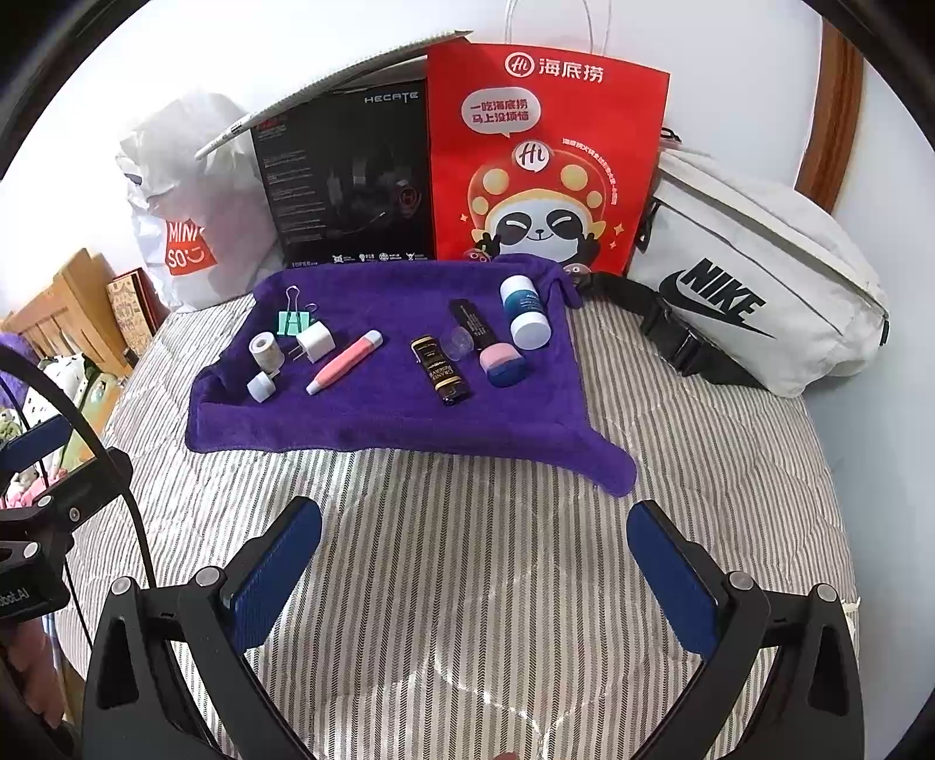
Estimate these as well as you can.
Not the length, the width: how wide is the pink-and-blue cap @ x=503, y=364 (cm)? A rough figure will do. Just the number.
3

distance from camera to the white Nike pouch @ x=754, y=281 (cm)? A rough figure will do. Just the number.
26

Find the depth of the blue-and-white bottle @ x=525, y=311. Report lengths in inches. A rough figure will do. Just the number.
13

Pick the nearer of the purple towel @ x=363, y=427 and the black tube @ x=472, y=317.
purple towel

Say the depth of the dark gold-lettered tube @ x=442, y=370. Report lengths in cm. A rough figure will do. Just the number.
31

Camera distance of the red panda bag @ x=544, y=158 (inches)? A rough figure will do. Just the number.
12

